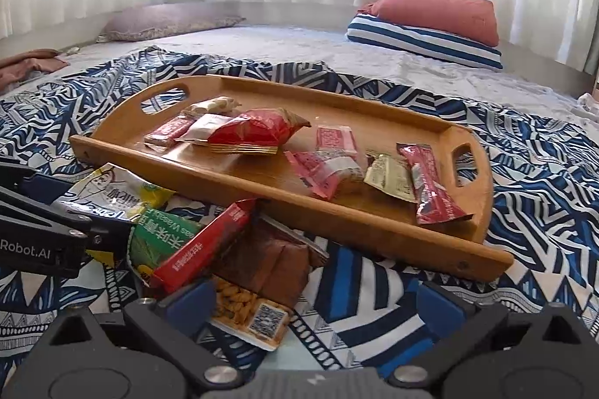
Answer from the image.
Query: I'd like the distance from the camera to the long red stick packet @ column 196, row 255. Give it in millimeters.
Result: 132mm
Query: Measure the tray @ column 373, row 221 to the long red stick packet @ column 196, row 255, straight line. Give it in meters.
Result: 0.102m
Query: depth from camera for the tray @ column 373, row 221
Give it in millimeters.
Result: 189mm
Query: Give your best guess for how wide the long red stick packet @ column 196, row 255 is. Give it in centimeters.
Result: 1.4cm
